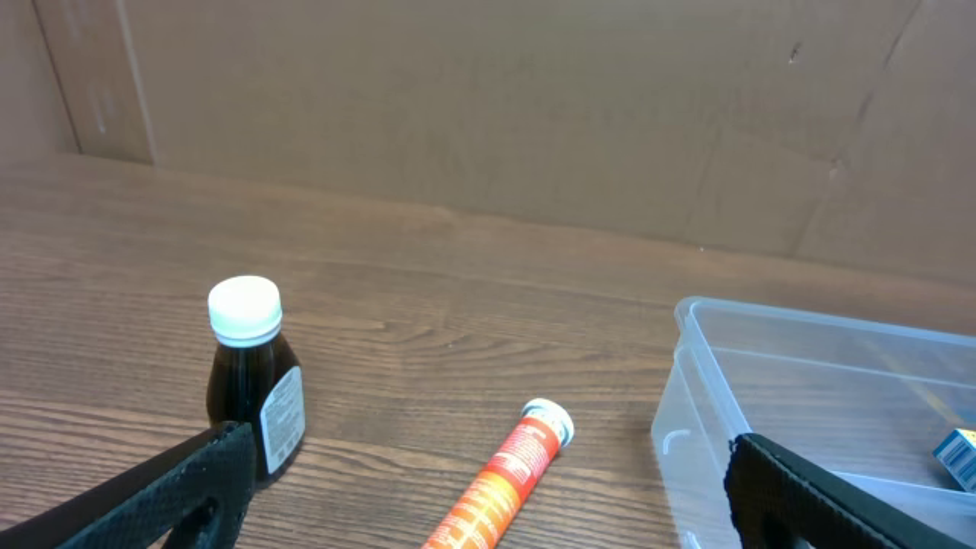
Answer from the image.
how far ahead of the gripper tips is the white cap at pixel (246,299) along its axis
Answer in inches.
Roughly 4.6 in ahead of the tips.
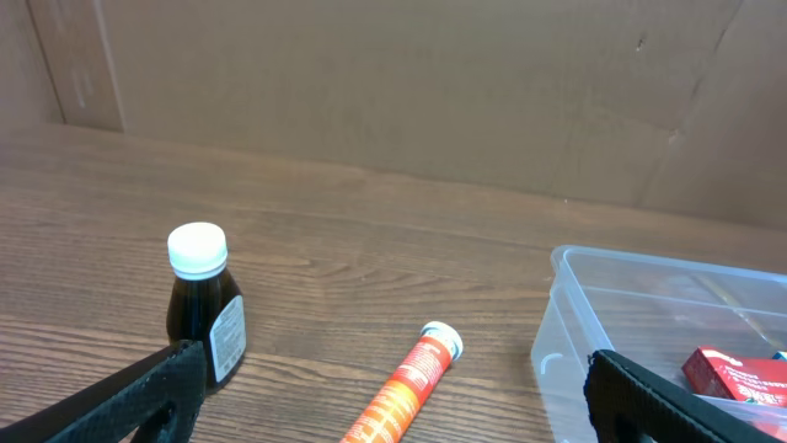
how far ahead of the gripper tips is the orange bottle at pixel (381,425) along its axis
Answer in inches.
Roughly 3.2 in ahead of the tips.
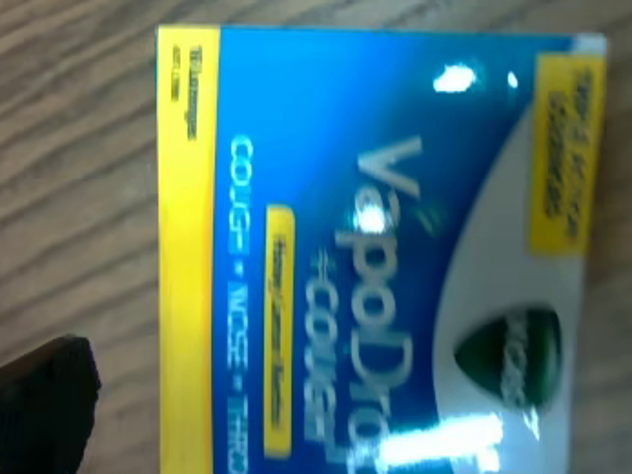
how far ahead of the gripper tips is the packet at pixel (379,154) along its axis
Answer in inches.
Roughly 0.9 in ahead of the tips.
